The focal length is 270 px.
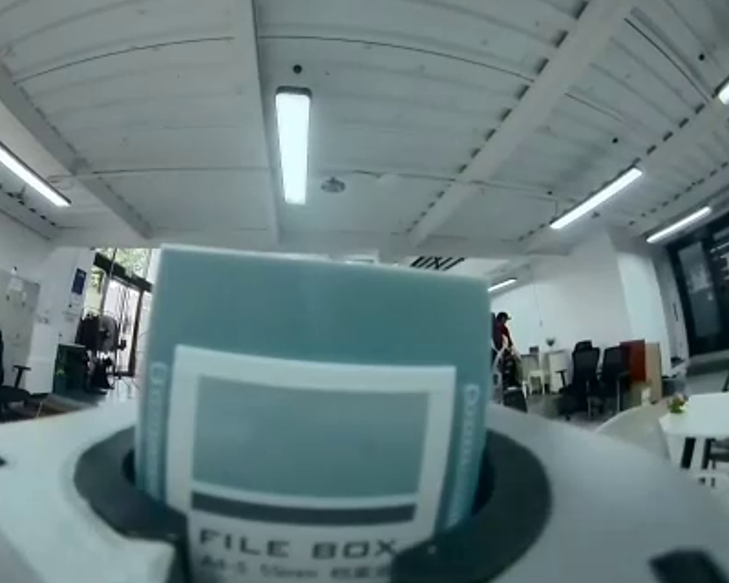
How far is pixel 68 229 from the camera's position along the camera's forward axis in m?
2.66

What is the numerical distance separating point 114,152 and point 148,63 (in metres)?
1.15

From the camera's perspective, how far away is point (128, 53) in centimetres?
89.8

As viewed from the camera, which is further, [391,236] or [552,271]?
[552,271]

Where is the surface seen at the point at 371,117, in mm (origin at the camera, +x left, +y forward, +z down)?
(-95, 1833, -1288)

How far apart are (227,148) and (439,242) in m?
3.09

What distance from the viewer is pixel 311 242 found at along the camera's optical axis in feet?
11.96

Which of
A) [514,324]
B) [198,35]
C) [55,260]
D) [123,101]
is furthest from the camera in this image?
[514,324]

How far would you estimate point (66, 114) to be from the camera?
1084 mm

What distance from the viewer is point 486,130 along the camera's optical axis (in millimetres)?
2038

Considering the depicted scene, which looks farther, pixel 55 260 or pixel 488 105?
pixel 55 260

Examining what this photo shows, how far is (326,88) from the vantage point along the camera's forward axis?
152.8 centimetres

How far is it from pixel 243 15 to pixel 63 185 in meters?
2.99

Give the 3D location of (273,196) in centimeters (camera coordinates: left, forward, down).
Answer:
(87.7, 246.8, -92.4)

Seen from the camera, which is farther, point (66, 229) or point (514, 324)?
point (514, 324)

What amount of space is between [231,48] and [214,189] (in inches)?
64.24

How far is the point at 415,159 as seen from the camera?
2.38 meters

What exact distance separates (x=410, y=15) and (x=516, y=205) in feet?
8.92

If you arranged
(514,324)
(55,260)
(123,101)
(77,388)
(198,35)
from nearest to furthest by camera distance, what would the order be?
1. (198,35)
2. (123,101)
3. (55,260)
4. (77,388)
5. (514,324)

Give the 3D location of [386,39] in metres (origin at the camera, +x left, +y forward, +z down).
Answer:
(-0.195, 1.229, -1.437)

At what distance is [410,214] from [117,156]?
330.9 cm

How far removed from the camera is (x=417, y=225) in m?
3.68

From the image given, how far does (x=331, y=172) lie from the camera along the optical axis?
2.45 metres
